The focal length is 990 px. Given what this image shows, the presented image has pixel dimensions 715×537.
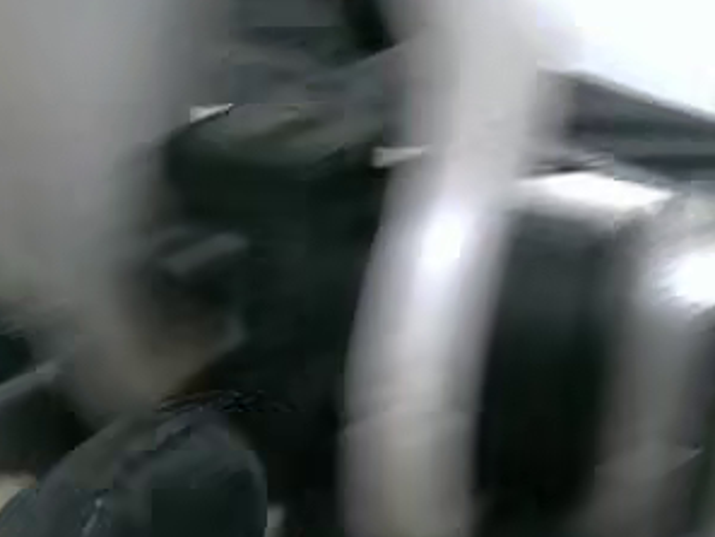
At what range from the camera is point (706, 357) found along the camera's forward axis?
0.113 meters

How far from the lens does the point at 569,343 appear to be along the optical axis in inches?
4.38

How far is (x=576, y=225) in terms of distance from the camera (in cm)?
11.6

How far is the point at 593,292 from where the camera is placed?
0.111m

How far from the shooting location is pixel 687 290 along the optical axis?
0.368 feet
